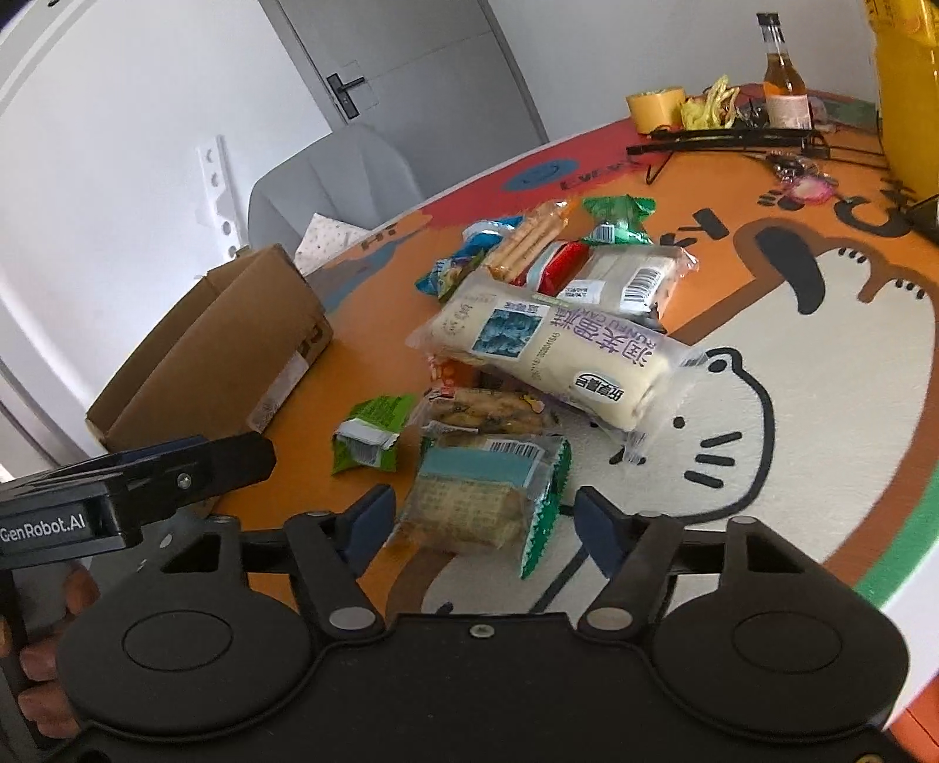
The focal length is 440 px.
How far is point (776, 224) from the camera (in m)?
0.24
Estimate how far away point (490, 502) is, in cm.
16.5
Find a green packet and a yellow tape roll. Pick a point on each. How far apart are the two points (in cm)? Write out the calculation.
Green packet: at (367, 438), depth ≈ 21.6 cm
Yellow tape roll: at (653, 110), depth ≈ 43.0 cm
Difference across the image ≈ 45.3 cm
Depth difference = 43.0 − 21.6 = 21.4 cm
Distance = √(difference across the image² + depth difference²) = √(45.3² + 21.4²) = 50.1 cm
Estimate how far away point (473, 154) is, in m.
1.86
